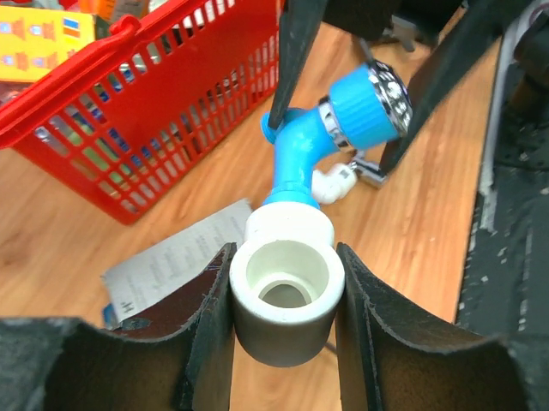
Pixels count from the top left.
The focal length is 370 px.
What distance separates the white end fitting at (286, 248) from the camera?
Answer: 12.0cm
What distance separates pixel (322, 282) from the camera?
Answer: 11.8cm
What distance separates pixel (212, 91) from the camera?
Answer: 46.5cm
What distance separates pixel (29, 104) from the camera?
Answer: 29.0cm
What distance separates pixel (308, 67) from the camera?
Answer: 62.2cm
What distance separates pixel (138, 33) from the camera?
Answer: 32.6cm
